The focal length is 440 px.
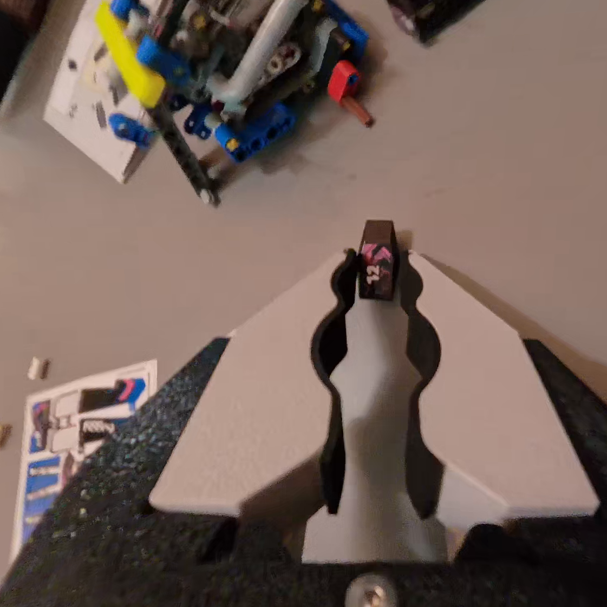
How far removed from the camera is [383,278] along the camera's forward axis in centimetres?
14.2

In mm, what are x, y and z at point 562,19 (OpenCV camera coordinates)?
(92, -101, 140)

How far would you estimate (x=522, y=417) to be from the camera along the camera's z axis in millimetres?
72

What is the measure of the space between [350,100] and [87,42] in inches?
7.40

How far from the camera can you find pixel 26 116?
0.317 meters

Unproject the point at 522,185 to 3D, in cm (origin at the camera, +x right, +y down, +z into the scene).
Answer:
(7.4, -3.9, 13.5)

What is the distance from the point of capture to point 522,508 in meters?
0.059

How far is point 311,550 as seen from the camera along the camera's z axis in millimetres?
145

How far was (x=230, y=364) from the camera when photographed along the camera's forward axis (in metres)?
0.093

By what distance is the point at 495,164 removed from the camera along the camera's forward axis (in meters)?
0.141

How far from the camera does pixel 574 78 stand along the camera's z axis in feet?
0.438

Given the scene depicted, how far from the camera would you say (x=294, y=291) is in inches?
4.50

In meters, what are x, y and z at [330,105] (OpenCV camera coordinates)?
(0.013, -0.084, 0.187)
